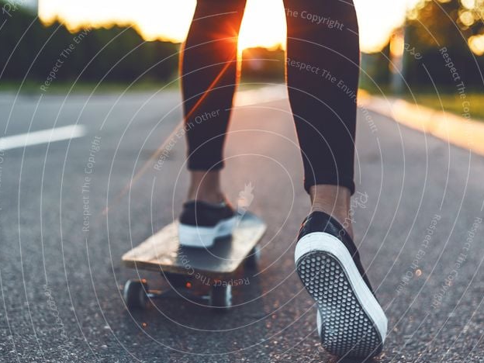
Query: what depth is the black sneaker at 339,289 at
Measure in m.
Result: 1.29 m.
